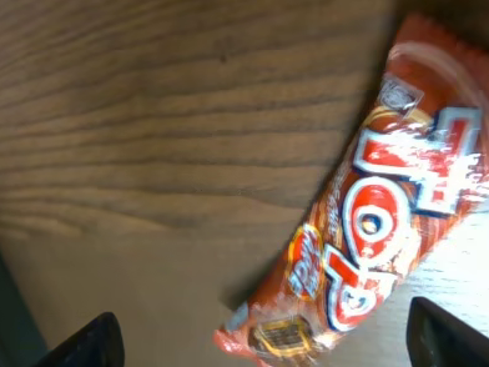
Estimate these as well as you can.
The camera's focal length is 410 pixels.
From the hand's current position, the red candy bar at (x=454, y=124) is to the right.
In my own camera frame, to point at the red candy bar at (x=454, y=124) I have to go up.
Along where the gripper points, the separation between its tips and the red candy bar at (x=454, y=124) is 4.0 centimetres.
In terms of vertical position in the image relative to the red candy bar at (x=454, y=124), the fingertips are further down.
